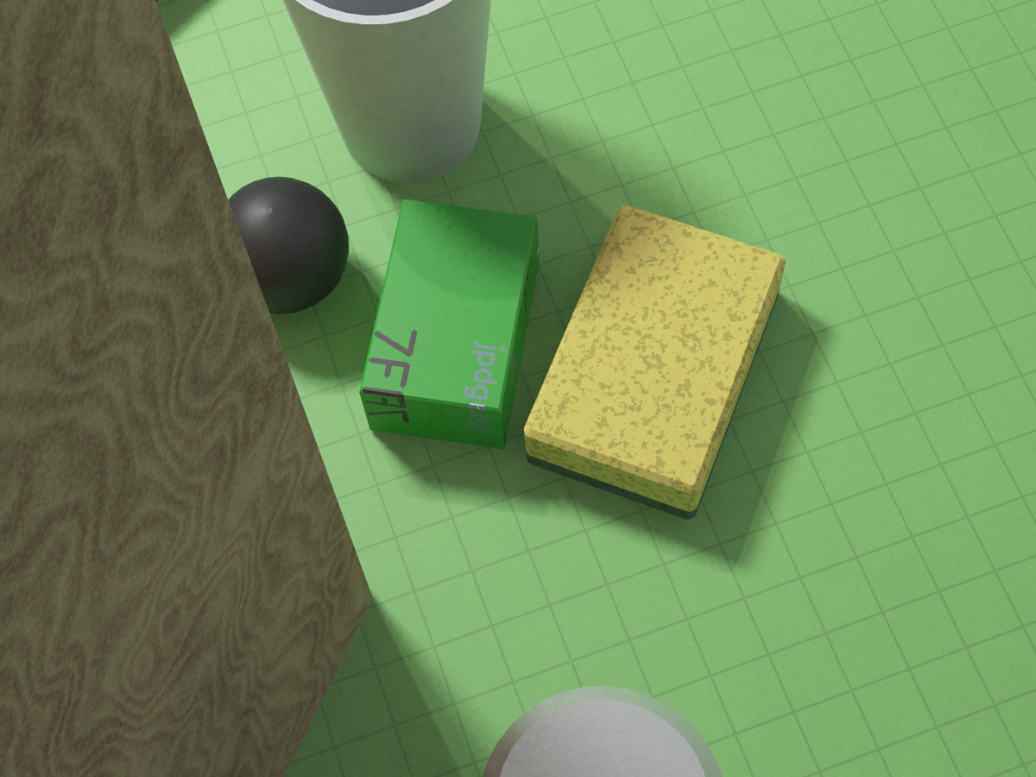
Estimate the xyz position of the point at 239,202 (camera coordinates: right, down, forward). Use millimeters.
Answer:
(-86, -58, 531)

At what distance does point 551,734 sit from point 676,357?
18.2 centimetres

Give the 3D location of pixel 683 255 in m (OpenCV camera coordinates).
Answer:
(0.052, -0.041, 0.536)

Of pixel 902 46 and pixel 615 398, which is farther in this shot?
pixel 902 46

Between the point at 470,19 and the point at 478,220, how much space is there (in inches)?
2.55

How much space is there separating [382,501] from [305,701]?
2.84 inches

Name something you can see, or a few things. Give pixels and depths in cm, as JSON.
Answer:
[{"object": "box", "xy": [451, 324], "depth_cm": 52.2}, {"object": "ball", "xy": [291, 241], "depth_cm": 52.5}]

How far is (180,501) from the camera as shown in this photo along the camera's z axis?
13.32 inches

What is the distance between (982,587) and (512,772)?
0.683 ft

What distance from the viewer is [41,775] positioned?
0.321 metres

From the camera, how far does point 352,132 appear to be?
55.6 cm

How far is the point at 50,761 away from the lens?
0.323 metres

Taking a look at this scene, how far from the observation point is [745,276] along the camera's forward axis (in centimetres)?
53.2

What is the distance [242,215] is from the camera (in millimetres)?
527

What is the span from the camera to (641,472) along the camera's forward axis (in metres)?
0.507

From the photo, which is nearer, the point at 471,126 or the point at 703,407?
the point at 703,407

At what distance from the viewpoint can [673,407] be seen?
515 millimetres

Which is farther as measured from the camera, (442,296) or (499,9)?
(499,9)
